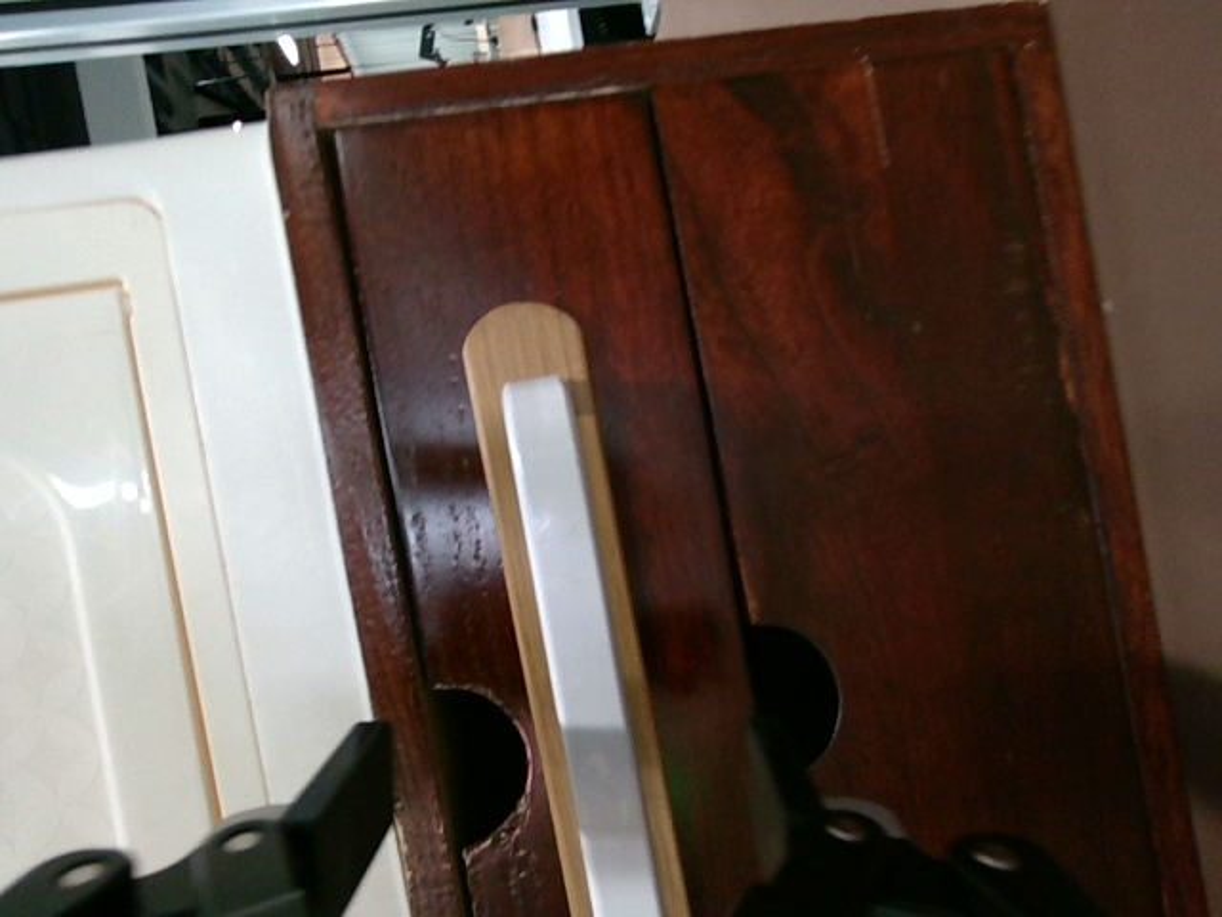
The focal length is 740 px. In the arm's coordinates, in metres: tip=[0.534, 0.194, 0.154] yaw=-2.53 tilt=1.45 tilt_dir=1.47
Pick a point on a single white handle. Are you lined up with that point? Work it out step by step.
Single white handle: pixel (583, 709)
Spot straight below the gripper: (636, 690)
Error right in the picture ≈ 0.004 m
Error up in the picture ≈ 0.012 m (as if seen from straight overhead; perspective puts the point's pixel below the landing spot)
Picture right, in the arm's axes = (cos(yaw), sin(yaw)) = (cos(-2.53), sin(-2.53)) = (-0.819, -0.574)
Picture up, in the arm's axes = (-sin(yaw), cos(yaw)) = (0.574, -0.819)
Move = error right × picture right + error up × picture up = 0.004 × (-0.819, -0.574) + 0.012 × (0.574, -0.819) = (0.004, -0.012) m
New position = tip + move = (0.534, 0.194) + (0.004, -0.012) = (0.538, 0.182) m
Length of the move = √(0.004² + (-0.012)²) = 0.013 m
Lined up (within 0.02 m)? 0.013 < 0.02, so yes
